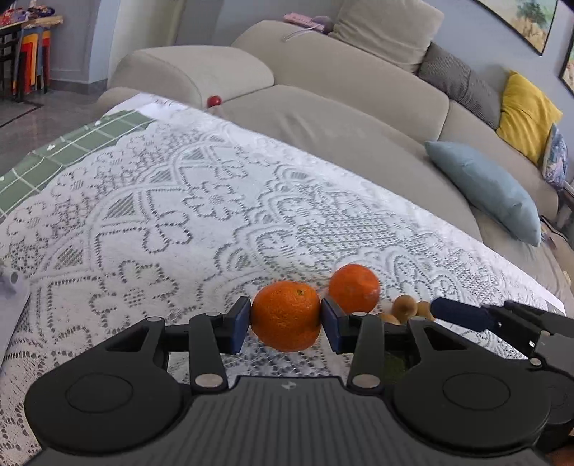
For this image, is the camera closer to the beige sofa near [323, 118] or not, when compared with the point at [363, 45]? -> Yes.
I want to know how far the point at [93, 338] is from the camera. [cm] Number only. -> 13.1
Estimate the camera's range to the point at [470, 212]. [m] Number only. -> 0.596
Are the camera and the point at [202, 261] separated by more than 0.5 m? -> No.
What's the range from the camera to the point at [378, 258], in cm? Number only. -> 29.1
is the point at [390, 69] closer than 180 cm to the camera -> Yes.
